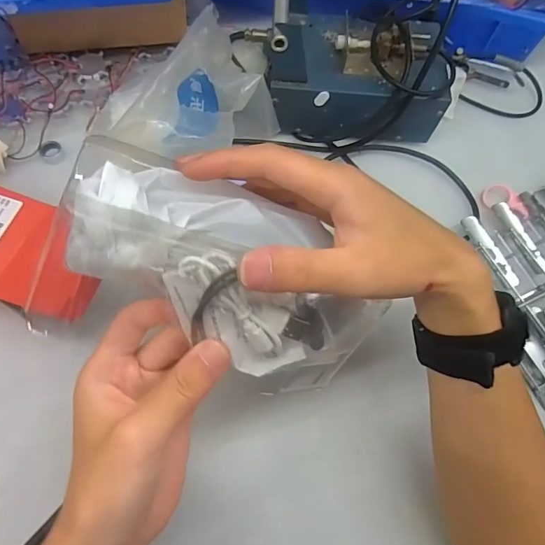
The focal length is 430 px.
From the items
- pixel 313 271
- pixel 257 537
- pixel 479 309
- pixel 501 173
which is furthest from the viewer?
pixel 501 173

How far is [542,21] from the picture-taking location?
0.47 m

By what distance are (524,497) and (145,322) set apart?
240 millimetres

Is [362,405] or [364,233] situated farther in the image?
[362,405]

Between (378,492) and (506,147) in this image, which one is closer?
(378,492)

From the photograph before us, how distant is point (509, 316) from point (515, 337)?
13mm

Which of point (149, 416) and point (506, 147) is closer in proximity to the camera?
point (149, 416)

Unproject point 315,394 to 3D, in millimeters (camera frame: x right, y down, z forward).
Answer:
(36, 103, 370)

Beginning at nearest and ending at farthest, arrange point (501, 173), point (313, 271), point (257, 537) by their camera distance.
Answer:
point (313, 271) → point (257, 537) → point (501, 173)

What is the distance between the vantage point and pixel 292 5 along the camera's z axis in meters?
0.43

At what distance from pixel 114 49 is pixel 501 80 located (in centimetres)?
45.4

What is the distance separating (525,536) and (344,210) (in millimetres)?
226

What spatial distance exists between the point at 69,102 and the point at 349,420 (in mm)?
429

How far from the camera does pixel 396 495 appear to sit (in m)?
0.35

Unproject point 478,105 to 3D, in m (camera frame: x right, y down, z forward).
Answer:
(0.240, -0.195, 0.506)

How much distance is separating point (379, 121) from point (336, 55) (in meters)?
0.08

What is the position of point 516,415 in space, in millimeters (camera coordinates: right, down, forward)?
(141, 83, 259)

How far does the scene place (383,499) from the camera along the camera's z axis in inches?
13.74

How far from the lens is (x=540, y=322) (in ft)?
1.31

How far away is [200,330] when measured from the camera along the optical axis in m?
0.22

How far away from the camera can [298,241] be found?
230 mm

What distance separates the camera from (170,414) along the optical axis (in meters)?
0.21

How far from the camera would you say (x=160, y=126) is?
37.6 centimetres
